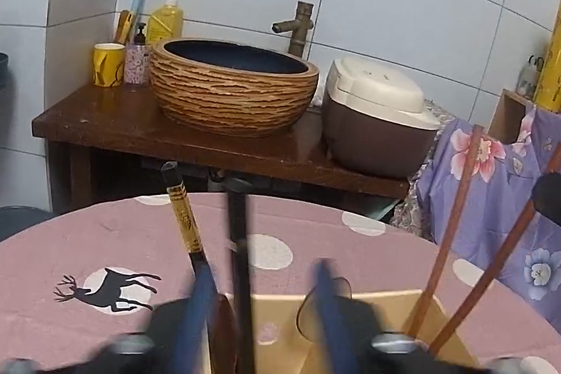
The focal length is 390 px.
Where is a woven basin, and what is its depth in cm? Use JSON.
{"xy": [234, 82], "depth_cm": 70.4}
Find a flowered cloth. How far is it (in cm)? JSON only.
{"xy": [547, 307], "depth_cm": 71.2}
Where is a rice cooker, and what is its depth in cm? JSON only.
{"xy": [374, 117], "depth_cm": 67.3}
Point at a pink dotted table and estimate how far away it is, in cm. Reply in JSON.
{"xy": [21, 292], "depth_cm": 32.7}
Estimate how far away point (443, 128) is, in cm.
84.9
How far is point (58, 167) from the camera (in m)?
0.84
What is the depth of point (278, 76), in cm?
72.6
